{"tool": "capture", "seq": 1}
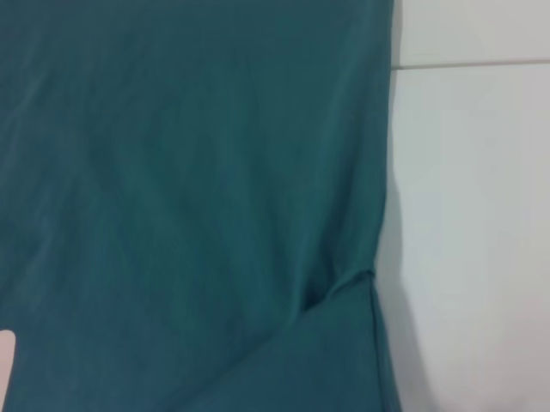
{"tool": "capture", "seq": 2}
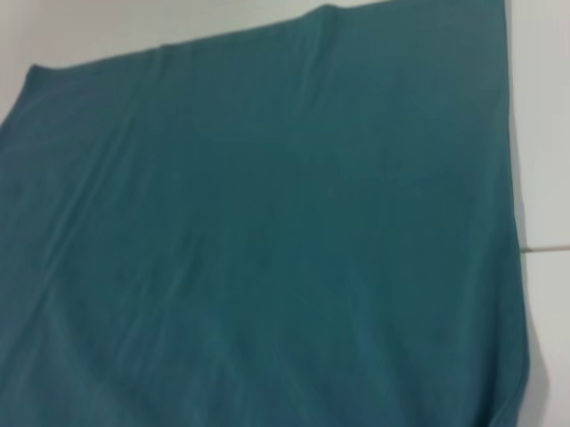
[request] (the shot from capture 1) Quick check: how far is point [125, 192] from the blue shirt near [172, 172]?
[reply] about 1.1 in
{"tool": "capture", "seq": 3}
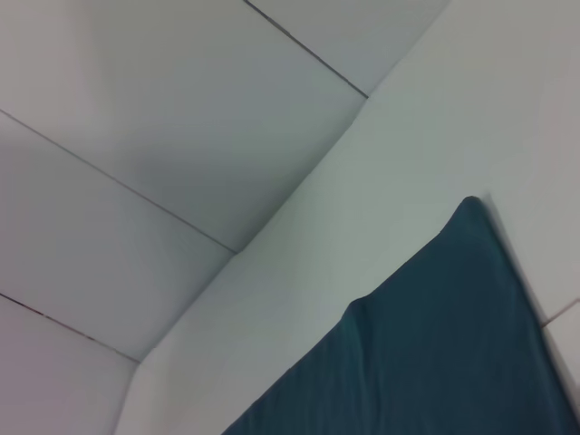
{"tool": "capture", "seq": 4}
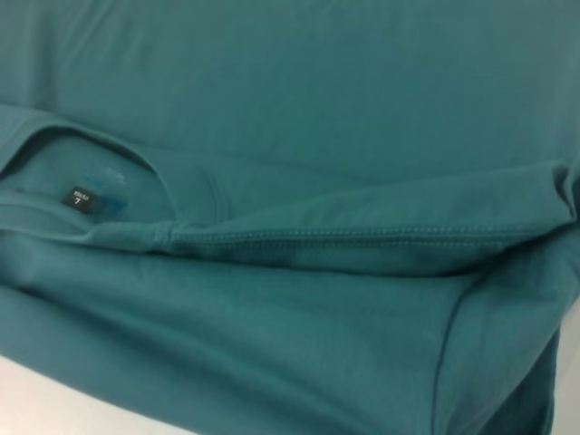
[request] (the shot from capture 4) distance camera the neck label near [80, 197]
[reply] about 13.4 in
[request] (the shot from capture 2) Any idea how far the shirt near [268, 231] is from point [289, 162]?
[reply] about 2.8 in
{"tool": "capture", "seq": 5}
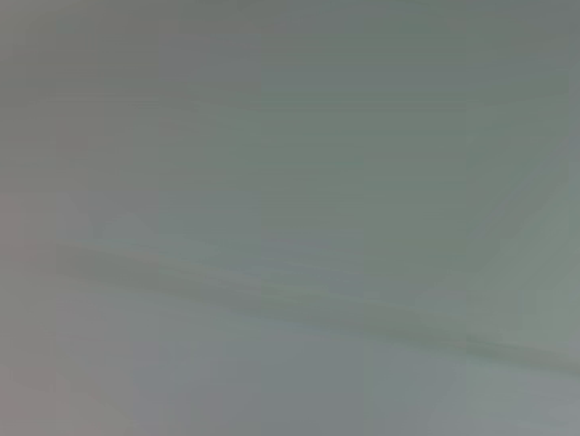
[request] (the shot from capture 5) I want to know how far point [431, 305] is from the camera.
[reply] about 14.2 in
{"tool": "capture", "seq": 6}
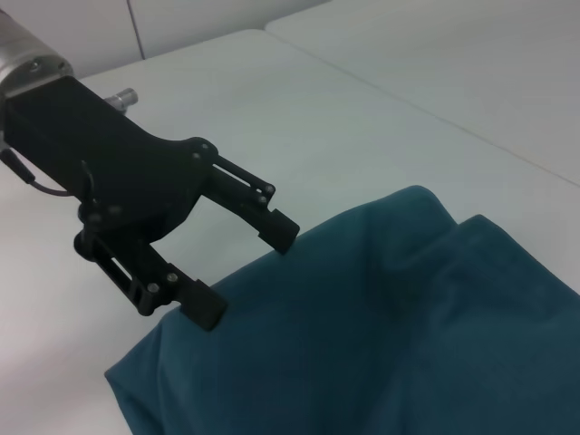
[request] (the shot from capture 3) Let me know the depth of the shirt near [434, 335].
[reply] about 17.5 in
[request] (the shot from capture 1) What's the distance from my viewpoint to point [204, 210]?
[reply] about 10.9 in
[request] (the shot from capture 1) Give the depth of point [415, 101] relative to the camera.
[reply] about 11.4 in
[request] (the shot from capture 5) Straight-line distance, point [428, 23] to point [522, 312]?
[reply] about 11.7 in
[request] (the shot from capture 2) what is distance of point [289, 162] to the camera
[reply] about 16.9 in
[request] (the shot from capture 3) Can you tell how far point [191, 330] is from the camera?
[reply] about 42.2 in
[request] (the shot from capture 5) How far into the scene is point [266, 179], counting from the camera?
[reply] about 18.1 in
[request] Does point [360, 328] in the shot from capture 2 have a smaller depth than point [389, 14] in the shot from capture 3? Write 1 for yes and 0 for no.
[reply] 1
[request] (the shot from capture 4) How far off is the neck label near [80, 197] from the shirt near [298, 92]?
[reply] about 5.9 in
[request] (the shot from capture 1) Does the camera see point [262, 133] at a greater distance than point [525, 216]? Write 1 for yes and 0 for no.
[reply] 1
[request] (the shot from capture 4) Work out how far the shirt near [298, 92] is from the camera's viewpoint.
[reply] about 13.2 in
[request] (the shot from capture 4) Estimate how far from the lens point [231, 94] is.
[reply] about 13.8 in
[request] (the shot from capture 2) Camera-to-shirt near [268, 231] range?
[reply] about 15.3 in
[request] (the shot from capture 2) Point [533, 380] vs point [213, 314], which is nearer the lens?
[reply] point [533, 380]
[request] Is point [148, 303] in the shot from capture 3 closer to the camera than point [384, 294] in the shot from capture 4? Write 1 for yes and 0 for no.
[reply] 0
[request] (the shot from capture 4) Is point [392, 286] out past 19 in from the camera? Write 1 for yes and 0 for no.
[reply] 0
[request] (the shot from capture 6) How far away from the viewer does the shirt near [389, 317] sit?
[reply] about 14.3 in
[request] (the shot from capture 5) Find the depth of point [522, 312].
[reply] about 13.8 in
